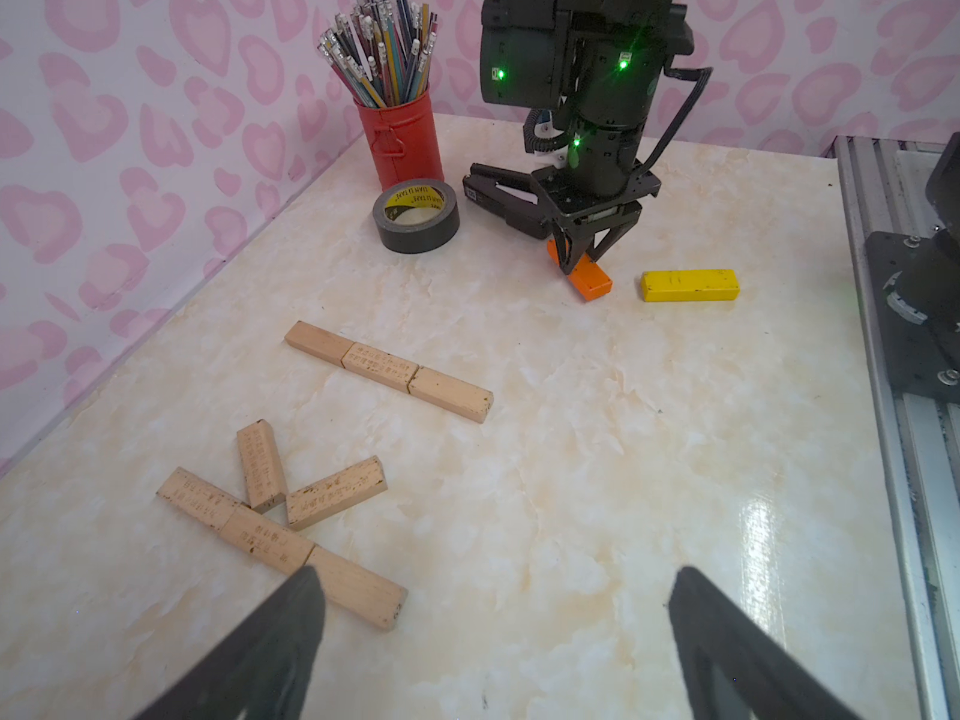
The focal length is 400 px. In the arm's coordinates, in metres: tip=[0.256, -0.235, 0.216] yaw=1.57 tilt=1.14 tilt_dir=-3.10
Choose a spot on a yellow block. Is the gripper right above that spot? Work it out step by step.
Yellow block: pixel (674, 286)
Spot straight below the gripper: (524, 657)
Offset right in the image ≈ 0.165 m
Offset up in the image ≈ 0.286 m
Image right, in the arm's axes = (cos(yaw), sin(yaw)) = (cos(1.57), sin(1.57)) = (0.001, 1.000)
Image up, in the arm's axes = (-sin(yaw), cos(yaw)) = (-1.000, 0.001)
Move = offset right * image right + offset up * image up = 0.165 * (0.001, 1.000) + 0.286 * (-1.000, 0.001) = (-0.286, 0.165) m
Goal = tip + move = (0.256, -0.235) + (-0.286, 0.165) = (-0.030, -0.070) m
Distance to move = sqrt((-0.286)^2 + 0.165^2) = 0.330 m
Lined up (within 0.02 m)? 0.330 >= 0.02, so no
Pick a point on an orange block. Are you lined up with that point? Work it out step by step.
Orange block: pixel (590, 278)
Spot straight below the gripper: (524, 657)
Offset right in the image ≈ 0.082 m
Offset up in the image ≈ 0.298 m
Image right, in the arm's axes = (cos(yaw), sin(yaw)) = (cos(1.57), sin(1.57)) = (0.001, 1.000)
Image up, in the arm's axes = (-sin(yaw), cos(yaw)) = (-1.000, 0.001)
Move = offset right * image right + offset up * image up = 0.082 * (0.001, 1.000) + 0.298 * (-1.000, 0.001) = (-0.298, 0.082) m
Goal = tip + move = (0.256, -0.235) + (-0.298, 0.082) = (-0.042, -0.153) m
Distance to move = sqrt((-0.298)^2 + 0.082^2) = 0.309 m
Lined up (within 0.02 m)? 0.309 >= 0.02, so no
